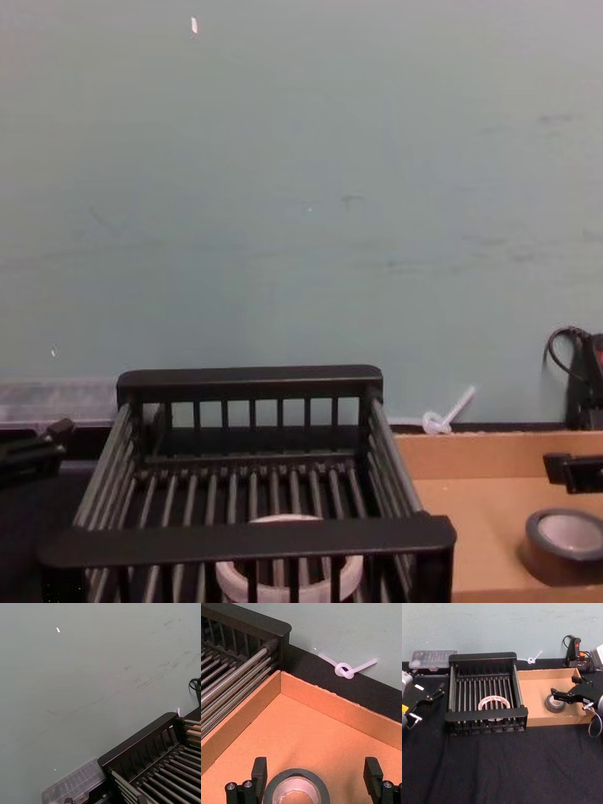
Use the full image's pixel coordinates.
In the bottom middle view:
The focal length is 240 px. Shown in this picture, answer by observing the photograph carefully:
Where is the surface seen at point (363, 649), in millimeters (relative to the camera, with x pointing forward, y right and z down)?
(354, 92, -80)

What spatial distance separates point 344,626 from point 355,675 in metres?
0.080

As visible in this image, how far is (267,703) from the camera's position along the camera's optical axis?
32.6 cm

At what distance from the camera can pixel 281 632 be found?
29.3 centimetres

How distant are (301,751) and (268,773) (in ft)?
0.151

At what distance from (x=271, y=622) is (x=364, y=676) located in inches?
6.68

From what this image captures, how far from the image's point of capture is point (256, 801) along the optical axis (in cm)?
15.0

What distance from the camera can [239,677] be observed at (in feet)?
0.873

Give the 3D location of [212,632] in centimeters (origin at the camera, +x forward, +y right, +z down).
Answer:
(36.3, -13.3, -10.7)

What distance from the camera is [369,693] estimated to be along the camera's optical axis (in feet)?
1.174

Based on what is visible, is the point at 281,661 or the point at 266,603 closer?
the point at 281,661

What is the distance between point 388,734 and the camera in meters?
0.287

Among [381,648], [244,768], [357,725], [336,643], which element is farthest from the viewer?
[336,643]

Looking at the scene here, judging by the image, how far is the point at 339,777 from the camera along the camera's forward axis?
26.6 centimetres

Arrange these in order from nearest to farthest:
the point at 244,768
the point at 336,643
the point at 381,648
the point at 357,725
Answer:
the point at 244,768, the point at 357,725, the point at 381,648, the point at 336,643

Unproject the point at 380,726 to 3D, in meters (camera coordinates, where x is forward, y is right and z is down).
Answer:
(0.286, 0.093, 0.027)

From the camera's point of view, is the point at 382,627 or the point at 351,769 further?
the point at 382,627

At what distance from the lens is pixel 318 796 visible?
0.231 meters

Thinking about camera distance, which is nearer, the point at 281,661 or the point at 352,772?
the point at 352,772

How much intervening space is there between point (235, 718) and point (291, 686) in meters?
0.091

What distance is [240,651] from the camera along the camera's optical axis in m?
0.364

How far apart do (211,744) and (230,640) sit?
182 millimetres

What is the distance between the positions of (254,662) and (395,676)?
8.21 inches
